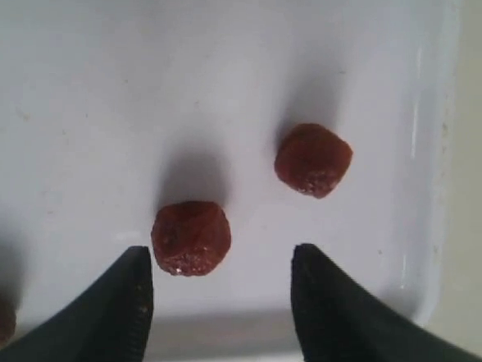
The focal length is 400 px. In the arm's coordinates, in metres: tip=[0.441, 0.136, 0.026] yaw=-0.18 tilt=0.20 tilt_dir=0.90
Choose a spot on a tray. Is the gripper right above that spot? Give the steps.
Tray: pixel (116, 99)
Spot straight below the gripper: (216, 249)
Offset right in the picture: about -0.035 m
Offset up in the picture: about 0.049 m
Picture right, in the arm's axes = (cos(yaw), sin(yaw)) = (cos(-0.18), sin(-0.18)) = (0.984, -0.179)
Picture up, in the arm's axes = (-sin(yaw), cos(yaw)) = (0.179, 0.984)
Move = offset right * picture right + offset up * picture up = -0.035 * (0.984, -0.179) + 0.049 * (0.179, 0.984) = (-0.026, 0.054) m
New position = tip + move = (0.441, 0.136) + (-0.026, 0.054) = (0.415, 0.190) m
Distance to move = sqrt((-0.026)^2 + 0.054^2) = 0.060 m
Lined up (within 0.02 m)? 0.060 >= 0.02, so no
